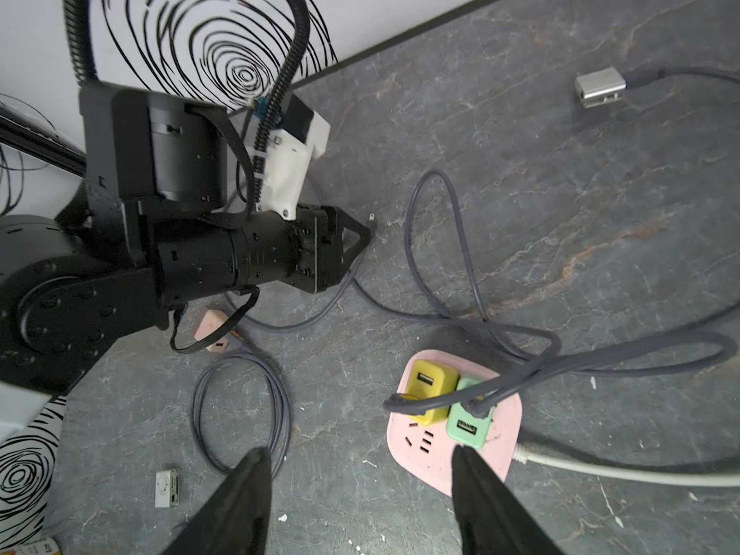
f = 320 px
axial distance tip to the small square player: 18 cm
forward distance from the gripper tips along the gripper's axis to the pink power strip: 11 cm
required vertical gripper shift to the small square player, wrist frame: 30 cm down
